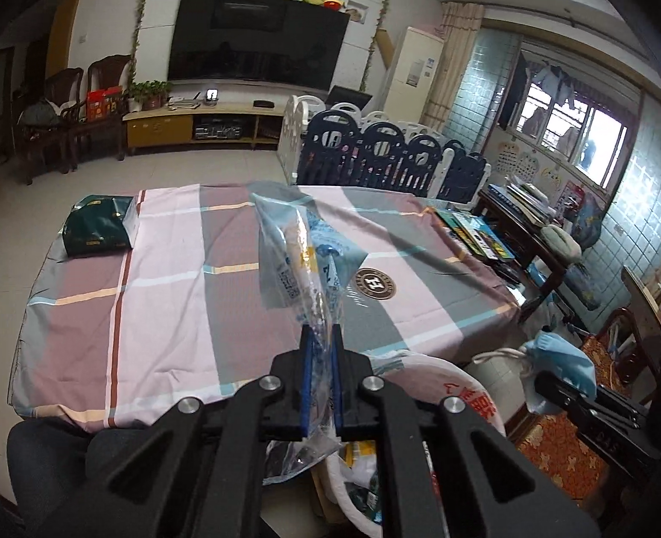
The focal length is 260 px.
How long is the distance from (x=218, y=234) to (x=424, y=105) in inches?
109.92

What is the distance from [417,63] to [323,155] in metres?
1.715

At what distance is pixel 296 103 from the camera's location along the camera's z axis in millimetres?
1603

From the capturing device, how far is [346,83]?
234.0 cm

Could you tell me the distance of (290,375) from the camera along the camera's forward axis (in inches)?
3.24

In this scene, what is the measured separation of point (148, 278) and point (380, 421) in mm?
422

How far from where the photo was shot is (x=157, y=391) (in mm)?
233

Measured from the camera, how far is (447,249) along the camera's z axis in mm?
659

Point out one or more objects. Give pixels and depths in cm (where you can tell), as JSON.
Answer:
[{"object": "clear blue-printed plastic wrapper", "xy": [300, 249]}, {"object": "trash bag", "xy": [441, 377], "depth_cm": 36.4}, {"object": "dark green packet", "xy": [100, 226], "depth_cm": 32.9}]

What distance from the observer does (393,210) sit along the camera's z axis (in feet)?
2.431

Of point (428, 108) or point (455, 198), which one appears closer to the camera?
point (455, 198)

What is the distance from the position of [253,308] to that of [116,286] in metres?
0.239

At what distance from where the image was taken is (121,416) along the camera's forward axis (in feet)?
0.620

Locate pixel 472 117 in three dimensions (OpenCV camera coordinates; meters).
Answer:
(1.604, -1.664, 2.247)

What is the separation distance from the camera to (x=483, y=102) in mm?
2064

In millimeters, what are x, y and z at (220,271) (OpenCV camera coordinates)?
(-181, 5, 407)
